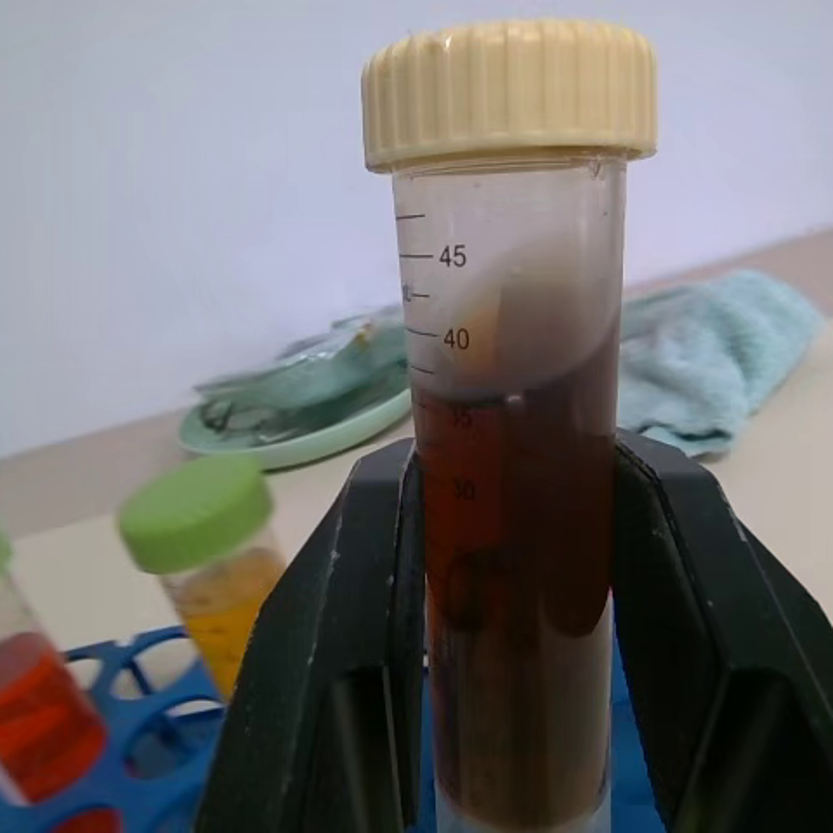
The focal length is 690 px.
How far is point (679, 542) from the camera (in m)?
0.07
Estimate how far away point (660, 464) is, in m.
0.08
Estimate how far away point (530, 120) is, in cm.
6.6
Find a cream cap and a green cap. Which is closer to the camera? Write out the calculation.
Cream cap: at (512, 85), depth ≈ 6.5 cm
Green cap: at (193, 516), depth ≈ 14.7 cm
Compare the depths: 6.5 < 14.7
Answer: cream cap
